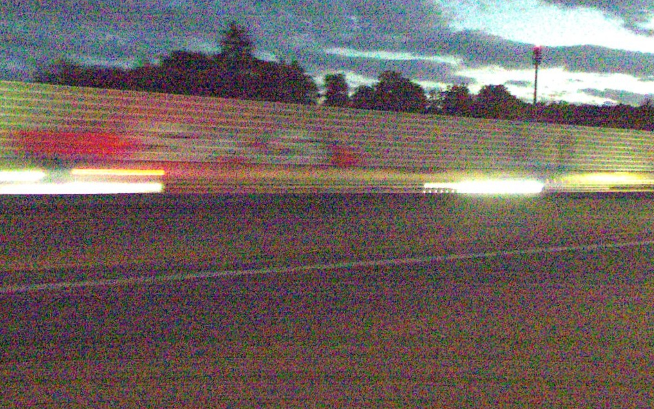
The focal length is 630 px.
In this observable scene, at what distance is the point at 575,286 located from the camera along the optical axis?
846 centimetres

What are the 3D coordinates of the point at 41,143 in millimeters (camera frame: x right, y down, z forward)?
(-12016, -2432, 26001)

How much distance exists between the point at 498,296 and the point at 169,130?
2378cm

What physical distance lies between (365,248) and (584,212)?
6482 mm

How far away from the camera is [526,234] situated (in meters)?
13.6

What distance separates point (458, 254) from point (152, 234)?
5146mm

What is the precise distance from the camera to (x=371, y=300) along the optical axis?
7136 millimetres

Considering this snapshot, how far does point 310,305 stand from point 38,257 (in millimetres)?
3966

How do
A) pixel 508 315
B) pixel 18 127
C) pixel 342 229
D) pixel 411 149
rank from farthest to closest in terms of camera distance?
pixel 411 149 → pixel 18 127 → pixel 342 229 → pixel 508 315

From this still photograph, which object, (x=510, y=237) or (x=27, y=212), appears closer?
(x=27, y=212)

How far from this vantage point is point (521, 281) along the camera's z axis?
876 cm

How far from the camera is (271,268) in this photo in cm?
909

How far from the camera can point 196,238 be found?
9655mm

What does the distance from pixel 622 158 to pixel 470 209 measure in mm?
41071

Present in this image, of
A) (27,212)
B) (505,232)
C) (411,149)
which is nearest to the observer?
(27,212)

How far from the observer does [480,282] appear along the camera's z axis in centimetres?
852

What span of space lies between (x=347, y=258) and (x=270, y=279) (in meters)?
2.24

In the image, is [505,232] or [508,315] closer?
[508,315]

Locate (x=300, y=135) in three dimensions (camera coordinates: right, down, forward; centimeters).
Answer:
(-137, -345, 3294)

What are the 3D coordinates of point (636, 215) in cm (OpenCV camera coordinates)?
(762, 24, 1611)

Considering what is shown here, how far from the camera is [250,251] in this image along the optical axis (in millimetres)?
10032

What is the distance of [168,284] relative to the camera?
7.71m

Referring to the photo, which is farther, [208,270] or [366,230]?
[366,230]
